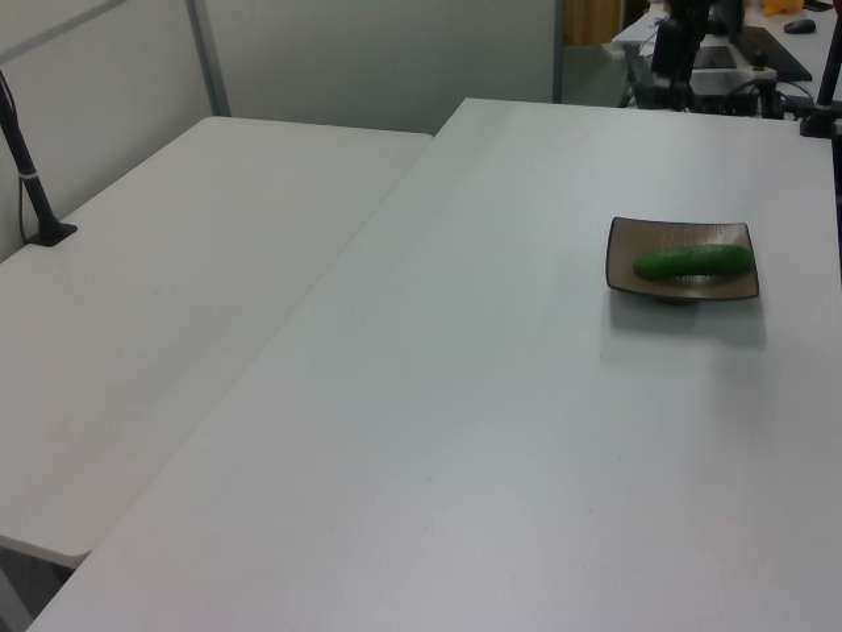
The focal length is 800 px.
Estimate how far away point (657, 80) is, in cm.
96.2
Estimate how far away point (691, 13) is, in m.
0.936
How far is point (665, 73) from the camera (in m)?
0.935
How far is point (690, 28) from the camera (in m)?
0.946
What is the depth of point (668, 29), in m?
0.913
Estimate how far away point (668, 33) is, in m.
0.915
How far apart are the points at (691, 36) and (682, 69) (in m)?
0.097
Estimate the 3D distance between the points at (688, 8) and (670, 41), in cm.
4.4
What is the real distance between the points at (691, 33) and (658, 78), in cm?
6.1
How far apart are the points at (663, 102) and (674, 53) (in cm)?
6.7
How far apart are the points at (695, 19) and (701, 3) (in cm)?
4.6
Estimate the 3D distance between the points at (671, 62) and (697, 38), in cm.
9.9
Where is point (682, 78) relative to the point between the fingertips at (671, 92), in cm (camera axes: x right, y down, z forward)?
2.2, -2.6, 2.7
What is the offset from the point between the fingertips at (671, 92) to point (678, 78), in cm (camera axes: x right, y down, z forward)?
1.8, -2.7, 3.0
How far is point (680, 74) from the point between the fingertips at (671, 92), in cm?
4.5
